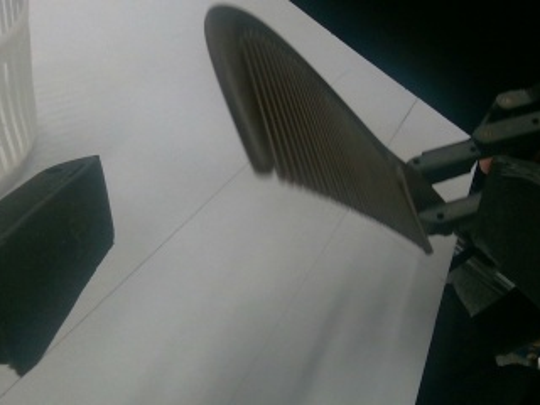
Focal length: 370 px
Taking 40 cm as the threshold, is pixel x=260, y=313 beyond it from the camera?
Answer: no
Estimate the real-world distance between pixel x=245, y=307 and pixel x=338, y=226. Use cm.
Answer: 11.3
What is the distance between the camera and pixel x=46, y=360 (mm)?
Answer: 183
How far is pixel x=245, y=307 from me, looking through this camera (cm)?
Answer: 24.0
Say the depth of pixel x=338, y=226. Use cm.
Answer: 31.1
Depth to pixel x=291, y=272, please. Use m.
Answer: 0.268
